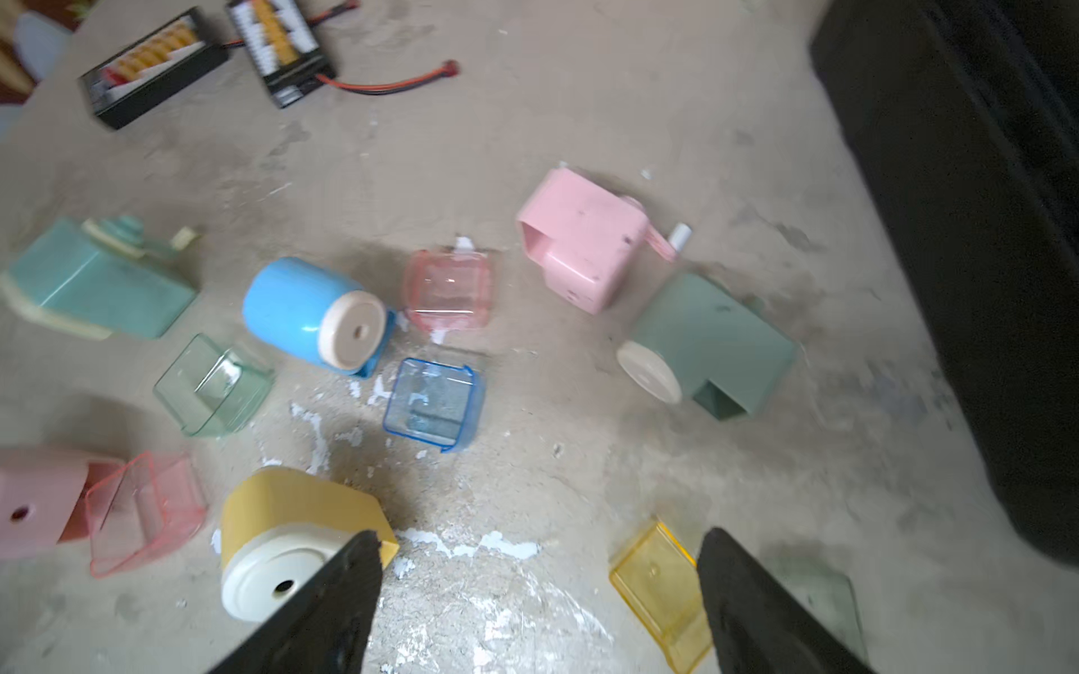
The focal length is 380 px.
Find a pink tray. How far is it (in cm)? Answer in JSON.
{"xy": [448, 288], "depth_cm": 31.2}
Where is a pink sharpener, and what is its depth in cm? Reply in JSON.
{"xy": [583, 239], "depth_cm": 24.9}
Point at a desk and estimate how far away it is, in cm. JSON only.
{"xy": [583, 87], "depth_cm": 35.4}
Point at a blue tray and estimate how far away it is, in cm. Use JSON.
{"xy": [434, 402], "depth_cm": 28.8}
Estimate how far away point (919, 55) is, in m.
0.232
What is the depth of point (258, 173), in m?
0.367
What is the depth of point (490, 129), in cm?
35.2
